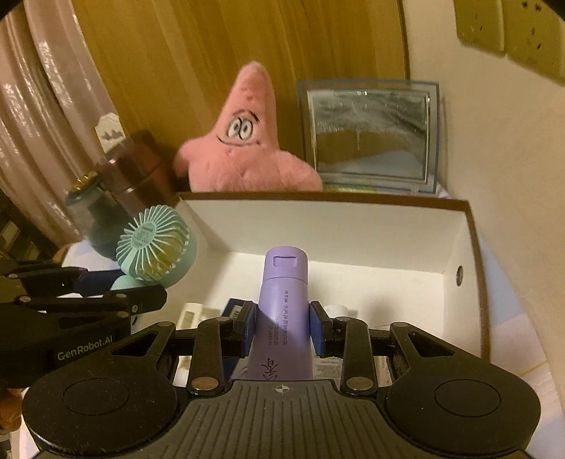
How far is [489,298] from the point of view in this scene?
24.0cm

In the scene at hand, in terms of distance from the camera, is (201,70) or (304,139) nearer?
(201,70)

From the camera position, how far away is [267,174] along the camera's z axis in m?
0.34

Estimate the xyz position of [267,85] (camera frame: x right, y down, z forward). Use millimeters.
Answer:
(-19, -216, 312)

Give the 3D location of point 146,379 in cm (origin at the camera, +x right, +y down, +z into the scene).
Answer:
(-3.4, 3.4, 5.4)

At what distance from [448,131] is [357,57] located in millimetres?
184

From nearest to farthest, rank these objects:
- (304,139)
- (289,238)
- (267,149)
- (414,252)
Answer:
1. (414,252)
2. (289,238)
3. (267,149)
4. (304,139)

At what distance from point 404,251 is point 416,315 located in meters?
0.07

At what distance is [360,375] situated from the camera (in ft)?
0.20

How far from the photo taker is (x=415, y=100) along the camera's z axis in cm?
29.9

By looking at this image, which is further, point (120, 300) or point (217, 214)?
point (217, 214)

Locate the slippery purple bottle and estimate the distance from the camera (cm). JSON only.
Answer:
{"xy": [284, 300], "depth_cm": 12.9}

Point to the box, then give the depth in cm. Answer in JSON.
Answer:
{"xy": [469, 254], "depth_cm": 18.3}

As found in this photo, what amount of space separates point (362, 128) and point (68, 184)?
1.70 m

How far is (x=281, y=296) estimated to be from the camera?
13.0cm

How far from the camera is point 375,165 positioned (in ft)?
1.25

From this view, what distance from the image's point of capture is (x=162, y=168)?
36.9cm

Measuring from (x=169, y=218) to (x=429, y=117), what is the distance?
0.36m

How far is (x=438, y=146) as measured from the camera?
317 mm
